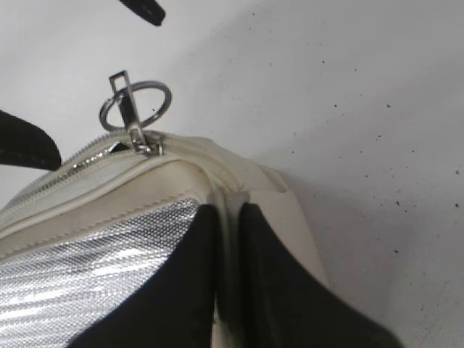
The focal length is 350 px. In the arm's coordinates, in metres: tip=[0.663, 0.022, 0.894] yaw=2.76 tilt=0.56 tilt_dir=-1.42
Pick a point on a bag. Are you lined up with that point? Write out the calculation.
Bag: at (193, 262)
Spot straight below the gripper: (272, 212)
Offset right in the image ≈ 0.002 m
Offset up in the image ≈ 0.000 m
Image right, in the arm's axes = (cos(yaw), sin(yaw)) = (cos(2.76), sin(2.76)) = (-0.928, 0.372)
Image up, in the arm's axes = (-sin(yaw), cos(yaw)) = (-0.372, -0.928)
Move = offset right × image right + offset up × image up = 0.002 × (-0.928, 0.372) + 0.000 × (-0.372, -0.928) = (-0.002, 0.001) m
New position = tip + move = (0.663, 0.022) + (-0.002, 0.001) = (0.661, 0.023) m
Distance to move = √((-0.002)² + 0.001²) = 0.002 m
Lined up (within 0.02 m)? 0.002 < 0.02, so yes
